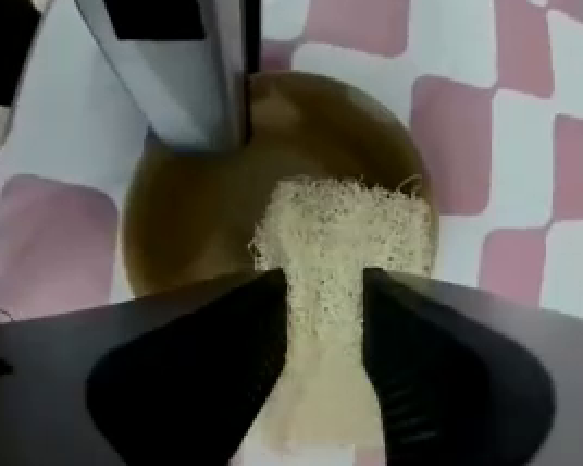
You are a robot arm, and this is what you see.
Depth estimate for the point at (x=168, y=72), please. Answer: 64 millimeters
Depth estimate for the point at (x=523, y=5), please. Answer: 181 millimeters
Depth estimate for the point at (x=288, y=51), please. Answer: 158 millimeters
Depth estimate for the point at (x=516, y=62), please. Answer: 187 millimeters
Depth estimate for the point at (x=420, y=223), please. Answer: 136 millimeters
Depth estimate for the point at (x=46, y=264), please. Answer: 158 millimeters
